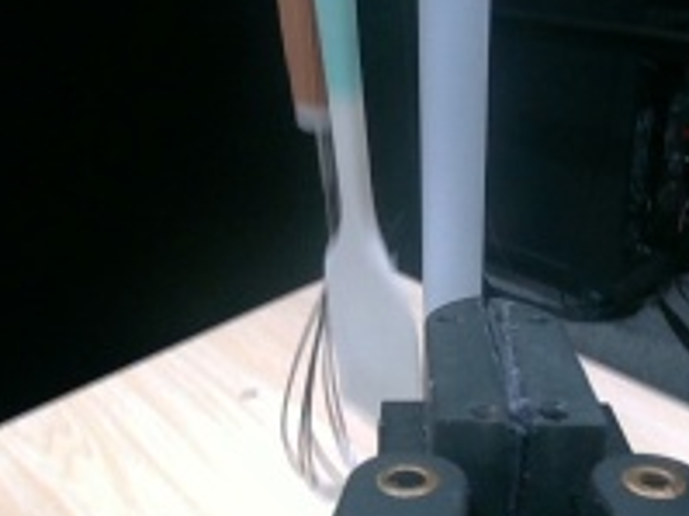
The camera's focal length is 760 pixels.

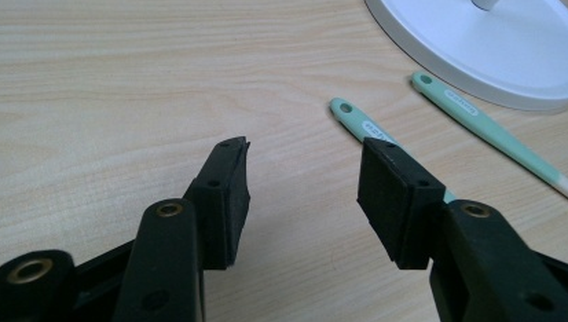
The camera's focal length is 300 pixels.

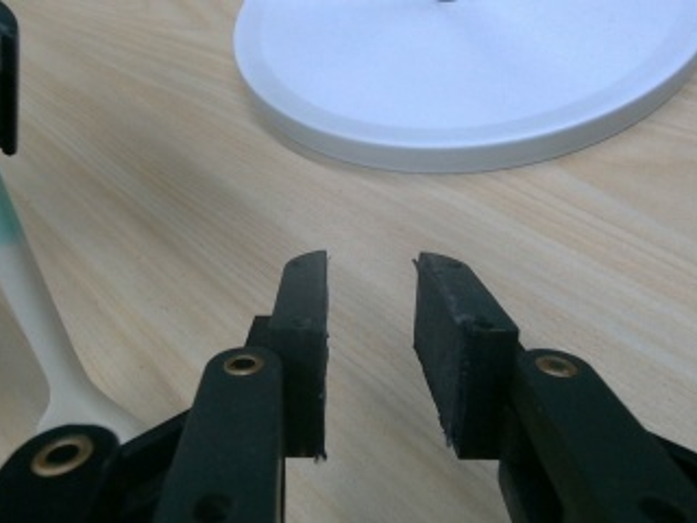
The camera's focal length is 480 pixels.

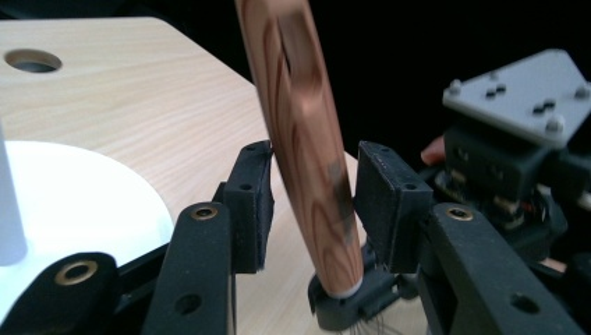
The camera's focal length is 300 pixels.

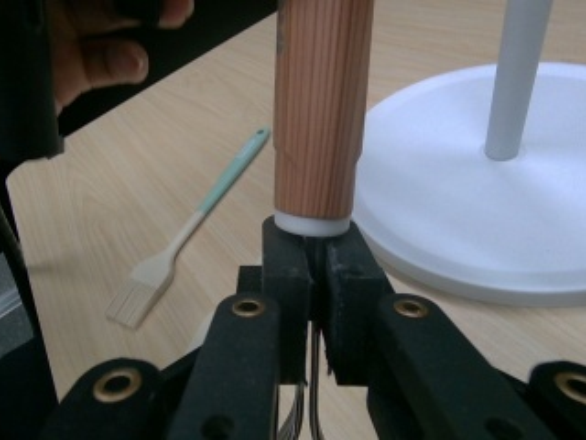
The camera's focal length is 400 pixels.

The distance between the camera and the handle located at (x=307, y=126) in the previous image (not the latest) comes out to 0.3 feet.
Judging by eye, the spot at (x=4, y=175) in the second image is 0.4 feet from the camera.
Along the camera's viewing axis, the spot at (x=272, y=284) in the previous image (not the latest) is 0.9 feet out.
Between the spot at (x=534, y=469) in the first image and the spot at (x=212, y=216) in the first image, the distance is 4.9 feet.
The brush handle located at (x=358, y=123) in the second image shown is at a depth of 0.5 feet.
